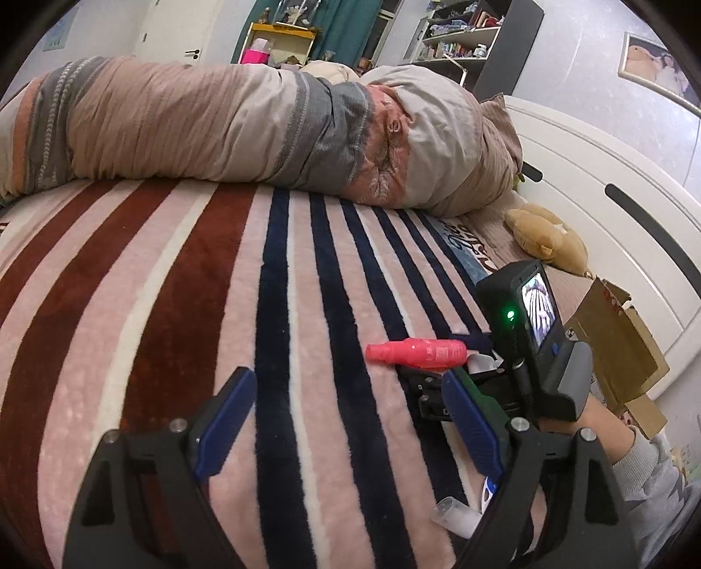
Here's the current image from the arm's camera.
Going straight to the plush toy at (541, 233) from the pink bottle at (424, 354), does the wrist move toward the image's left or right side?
right
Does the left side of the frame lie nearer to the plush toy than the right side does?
no
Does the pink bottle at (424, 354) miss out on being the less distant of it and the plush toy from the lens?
no
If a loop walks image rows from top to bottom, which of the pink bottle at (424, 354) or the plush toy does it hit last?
the pink bottle
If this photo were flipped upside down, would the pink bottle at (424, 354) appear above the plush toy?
yes
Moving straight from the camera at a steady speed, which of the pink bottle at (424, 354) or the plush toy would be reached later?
the plush toy
